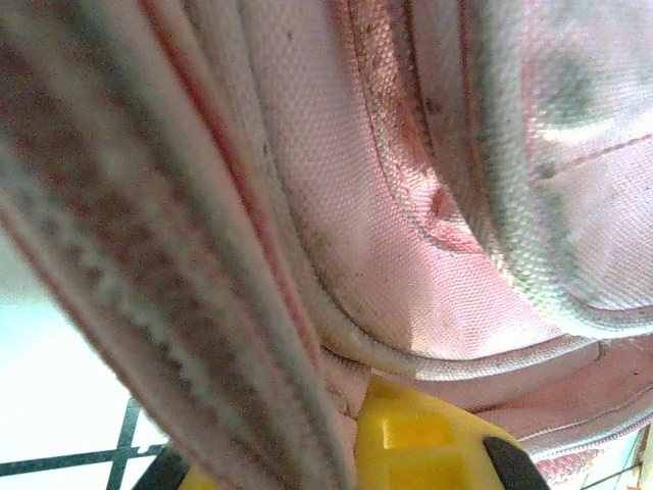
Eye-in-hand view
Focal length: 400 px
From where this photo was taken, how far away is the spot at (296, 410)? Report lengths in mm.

62 mm.

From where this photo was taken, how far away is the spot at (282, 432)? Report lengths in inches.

2.4 in.

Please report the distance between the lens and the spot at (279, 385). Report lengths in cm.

6.1 cm.

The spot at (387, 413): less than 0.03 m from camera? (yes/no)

No.

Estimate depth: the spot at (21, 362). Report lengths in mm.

96 mm.

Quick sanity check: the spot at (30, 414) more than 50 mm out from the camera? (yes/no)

Yes.

